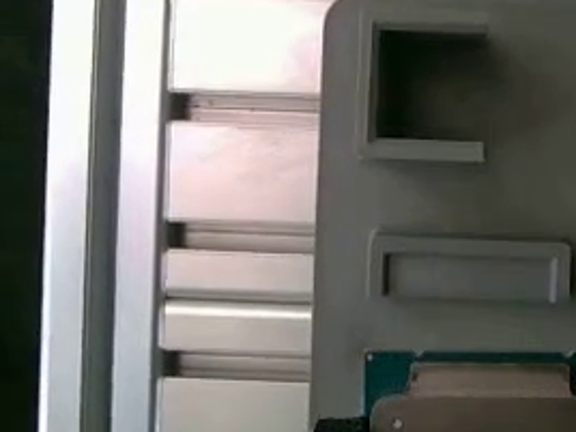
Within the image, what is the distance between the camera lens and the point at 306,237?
27.2 centimetres

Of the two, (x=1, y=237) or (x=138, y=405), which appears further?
(x=1, y=237)

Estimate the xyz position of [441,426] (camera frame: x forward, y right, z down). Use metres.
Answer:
(0.152, 0.027, 0.037)

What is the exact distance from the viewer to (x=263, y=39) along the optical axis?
266 mm

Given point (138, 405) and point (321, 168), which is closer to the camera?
point (321, 168)

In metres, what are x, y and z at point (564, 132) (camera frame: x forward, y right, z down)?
(0.247, 0.082, -0.025)

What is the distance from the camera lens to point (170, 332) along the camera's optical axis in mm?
281

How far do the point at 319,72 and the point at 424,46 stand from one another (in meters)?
0.034

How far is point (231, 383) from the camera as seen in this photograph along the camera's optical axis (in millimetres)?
278

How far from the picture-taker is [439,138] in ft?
0.829

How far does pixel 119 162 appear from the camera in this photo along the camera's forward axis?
0.280 meters

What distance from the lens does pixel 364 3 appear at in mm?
254

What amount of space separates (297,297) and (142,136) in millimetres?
69

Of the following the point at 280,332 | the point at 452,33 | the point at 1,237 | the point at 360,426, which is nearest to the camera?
the point at 360,426

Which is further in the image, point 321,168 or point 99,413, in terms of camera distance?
point 99,413

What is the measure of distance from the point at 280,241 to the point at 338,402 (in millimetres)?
52

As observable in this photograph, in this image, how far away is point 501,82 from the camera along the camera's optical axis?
0.248 metres

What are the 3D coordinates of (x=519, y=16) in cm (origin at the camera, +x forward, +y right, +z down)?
(24.5, 6.9, -6.0)

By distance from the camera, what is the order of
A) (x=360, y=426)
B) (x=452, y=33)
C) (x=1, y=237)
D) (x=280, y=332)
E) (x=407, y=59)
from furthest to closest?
(x=1, y=237), (x=280, y=332), (x=407, y=59), (x=452, y=33), (x=360, y=426)

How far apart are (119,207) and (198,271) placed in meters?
0.032

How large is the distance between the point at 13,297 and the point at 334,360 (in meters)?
0.999

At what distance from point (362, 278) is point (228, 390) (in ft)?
0.184

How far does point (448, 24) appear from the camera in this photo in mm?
213
